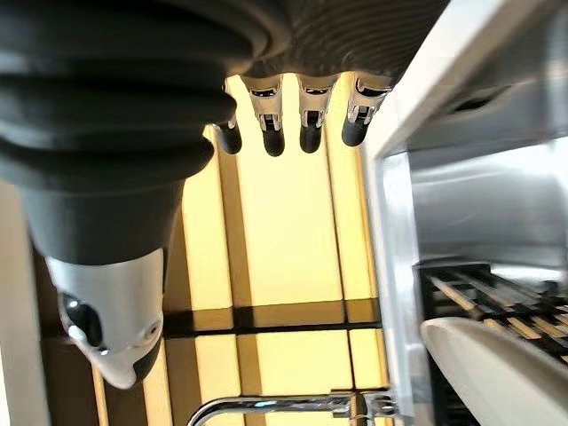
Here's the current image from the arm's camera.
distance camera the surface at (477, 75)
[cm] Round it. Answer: Around 16 centimetres
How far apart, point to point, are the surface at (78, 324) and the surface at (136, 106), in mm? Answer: Around 49 millimetres
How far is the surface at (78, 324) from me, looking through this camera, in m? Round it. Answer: Around 0.06 metres
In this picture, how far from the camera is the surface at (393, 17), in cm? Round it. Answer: Around 7 centimetres
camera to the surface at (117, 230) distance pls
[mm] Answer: Around 51 millimetres
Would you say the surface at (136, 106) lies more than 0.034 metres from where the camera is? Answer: Yep
